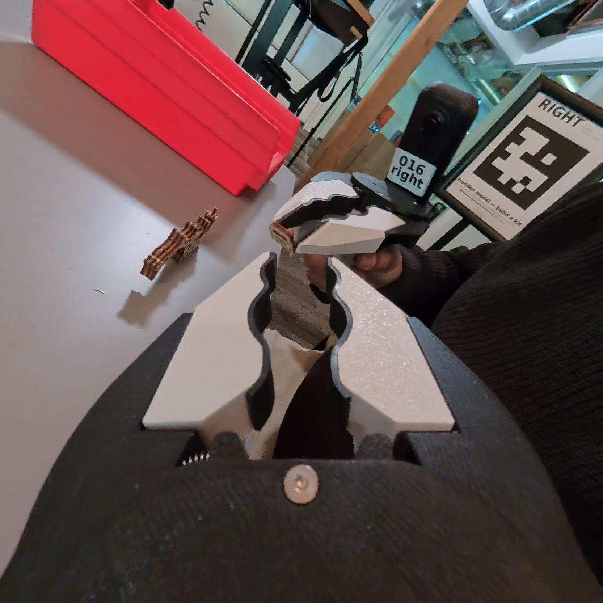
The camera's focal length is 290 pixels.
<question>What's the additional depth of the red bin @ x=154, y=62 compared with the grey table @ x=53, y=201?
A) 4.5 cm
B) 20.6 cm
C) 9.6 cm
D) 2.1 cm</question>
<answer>C</answer>
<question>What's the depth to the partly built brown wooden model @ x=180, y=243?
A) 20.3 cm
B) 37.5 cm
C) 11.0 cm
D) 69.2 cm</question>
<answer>A</answer>
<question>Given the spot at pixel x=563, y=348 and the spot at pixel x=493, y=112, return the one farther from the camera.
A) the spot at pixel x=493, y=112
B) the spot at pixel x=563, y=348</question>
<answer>A</answer>
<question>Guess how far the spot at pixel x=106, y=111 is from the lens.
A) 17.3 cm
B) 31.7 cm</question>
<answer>B</answer>
